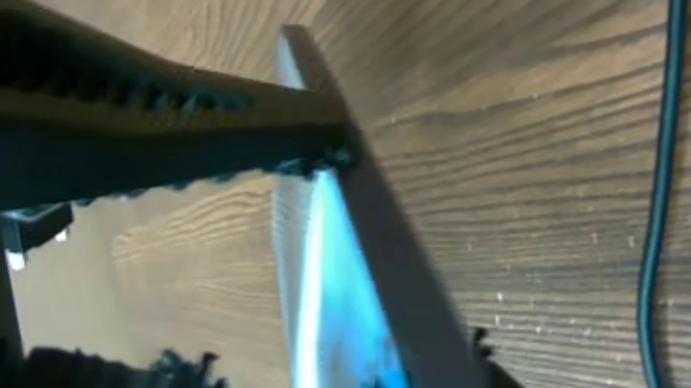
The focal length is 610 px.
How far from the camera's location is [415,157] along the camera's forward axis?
0.877 feet

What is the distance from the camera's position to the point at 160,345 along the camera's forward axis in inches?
28.18

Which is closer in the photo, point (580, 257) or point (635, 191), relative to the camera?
point (635, 191)

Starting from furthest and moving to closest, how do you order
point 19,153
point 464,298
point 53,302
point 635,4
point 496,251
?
point 53,302 → point 464,298 → point 496,251 → point 635,4 → point 19,153

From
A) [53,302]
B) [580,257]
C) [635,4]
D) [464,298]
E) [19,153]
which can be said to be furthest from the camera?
[53,302]

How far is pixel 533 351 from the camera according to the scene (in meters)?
0.24

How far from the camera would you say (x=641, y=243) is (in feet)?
0.62

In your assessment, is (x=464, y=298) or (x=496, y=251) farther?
(x=464, y=298)

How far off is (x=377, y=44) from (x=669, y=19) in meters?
0.13

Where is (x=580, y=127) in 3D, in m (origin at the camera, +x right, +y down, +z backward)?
(0.076, -0.022, -0.197)

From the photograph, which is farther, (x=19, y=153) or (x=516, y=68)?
(x=516, y=68)

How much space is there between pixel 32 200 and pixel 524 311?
19.7 centimetres

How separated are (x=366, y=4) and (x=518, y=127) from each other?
97mm

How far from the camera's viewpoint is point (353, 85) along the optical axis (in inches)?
11.52

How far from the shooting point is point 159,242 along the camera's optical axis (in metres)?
0.63

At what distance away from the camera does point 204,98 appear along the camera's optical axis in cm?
9.9

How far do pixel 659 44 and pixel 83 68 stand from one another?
5.93 inches

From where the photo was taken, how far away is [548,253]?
8.65 inches

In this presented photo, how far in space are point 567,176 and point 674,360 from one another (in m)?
0.07

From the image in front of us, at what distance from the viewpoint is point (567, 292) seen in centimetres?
21.7

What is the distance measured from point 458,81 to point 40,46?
0.17 meters

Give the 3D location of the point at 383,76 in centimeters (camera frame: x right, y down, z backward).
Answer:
(1.7, -5.3, -27.2)

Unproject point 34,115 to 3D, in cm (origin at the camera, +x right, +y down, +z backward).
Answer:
(-3.8, -0.9, -7.3)
